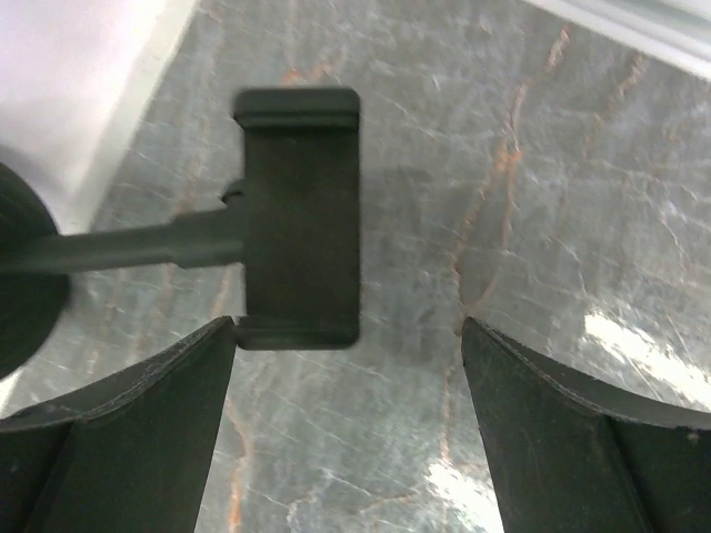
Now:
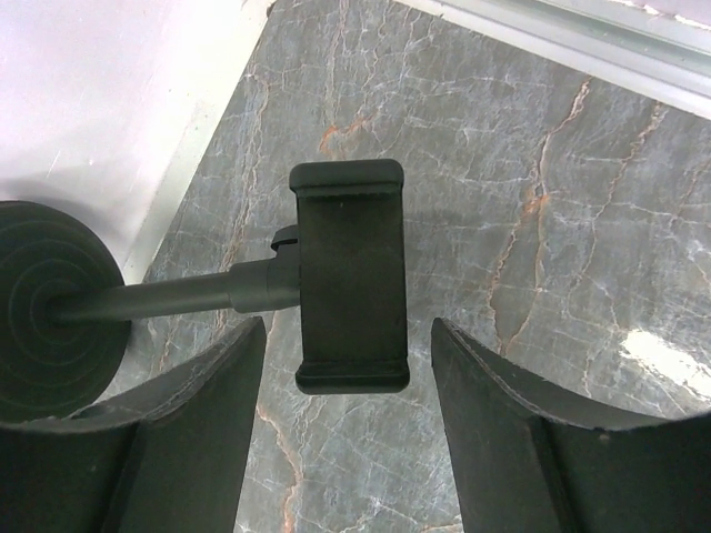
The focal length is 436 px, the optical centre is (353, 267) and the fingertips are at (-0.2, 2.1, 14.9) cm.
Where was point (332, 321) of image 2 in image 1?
[279, 273]
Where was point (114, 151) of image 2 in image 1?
[50, 88]
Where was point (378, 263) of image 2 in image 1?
[331, 207]
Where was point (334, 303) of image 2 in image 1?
[282, 253]
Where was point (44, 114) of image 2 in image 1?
out of view
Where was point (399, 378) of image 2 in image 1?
[348, 334]
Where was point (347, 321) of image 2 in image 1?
[295, 273]
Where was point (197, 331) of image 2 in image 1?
[141, 292]
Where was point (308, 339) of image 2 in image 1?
[251, 288]
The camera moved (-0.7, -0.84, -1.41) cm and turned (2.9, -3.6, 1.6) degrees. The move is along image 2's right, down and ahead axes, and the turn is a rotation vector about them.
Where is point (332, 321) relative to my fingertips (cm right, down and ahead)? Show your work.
In image 1: (279, 273)
Lens distortion: small
Without the rotation = (279, 273) rotated by (-2.9, 3.6, -1.6) degrees = (307, 297)
Disparity in x = 307 - 332 = -25 px
Pixels from centre = 307 - 353 = -46 px
Depth = (focal length * move right - pixels from centre * move ahead) / disparity = (436 * (-0.7) - (-46) * (-1.41)) / (-25) = (-305.2 - 64.86) / (-25) = -370.06 / (-25) = 14.8 cm
Right of the camera = (x - centre x) * depth / focal length = (332 - 353) * 14.8 / 436 = -0.7 cm
Down from the camera = (y - centre y) * depth / focal length = (321 - 267) * 14.8 / 436 = 1.8 cm
From the fingertips = (right, down, depth) - fingertips = (-0.7, 1.8, 14.8) - (-0.2, 2.1, 14.9) = (-0.5, -0.3, -0.1) cm
Between the fingers? yes
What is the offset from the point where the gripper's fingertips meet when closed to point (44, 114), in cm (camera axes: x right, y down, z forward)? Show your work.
In image 1: out of view, so can't triangulate
Depth ~ 20.5 cm
Right of the camera ~ -14.7 cm
Down from the camera ~ -7.3 cm
From the fingertips = (right, down, depth) - fingertips = (-14.7, -7.3, 20.5) - (-0.2, 2.1, 14.9) = (-14.5, -9.4, 5.6) cm
Between the fingers? no
